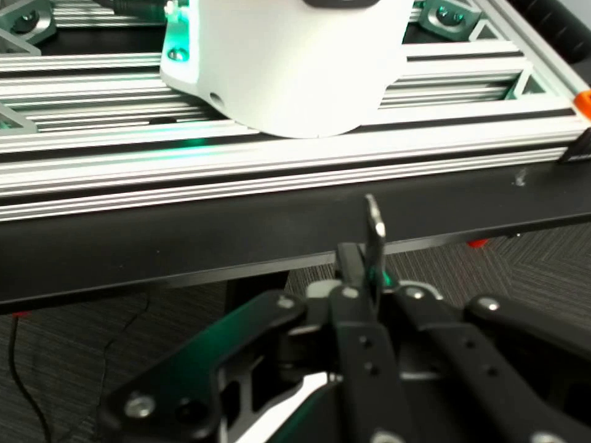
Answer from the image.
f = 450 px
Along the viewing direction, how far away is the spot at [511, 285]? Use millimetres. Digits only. 1342
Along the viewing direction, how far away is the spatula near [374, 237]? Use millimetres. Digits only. 151
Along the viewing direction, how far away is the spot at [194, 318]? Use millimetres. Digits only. 1150
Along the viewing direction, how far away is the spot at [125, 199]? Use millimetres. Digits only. 282
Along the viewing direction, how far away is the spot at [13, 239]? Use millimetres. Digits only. 265
